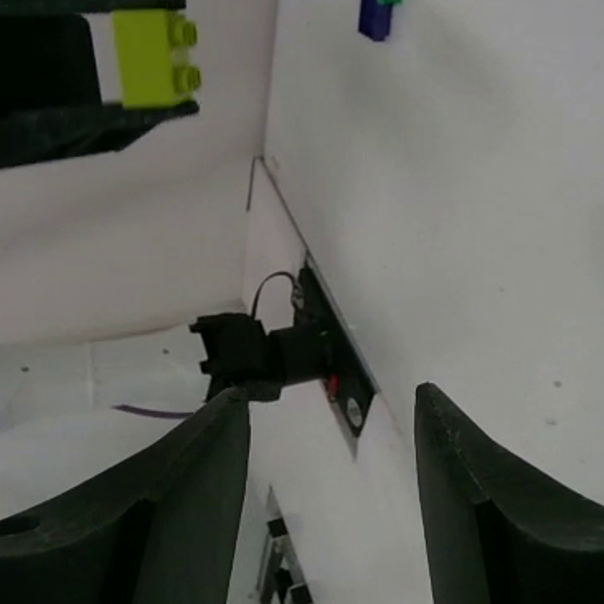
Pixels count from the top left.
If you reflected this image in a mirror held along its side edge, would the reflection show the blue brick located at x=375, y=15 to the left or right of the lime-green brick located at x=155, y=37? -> Left.
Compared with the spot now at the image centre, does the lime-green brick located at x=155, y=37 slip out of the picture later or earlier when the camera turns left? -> Later.
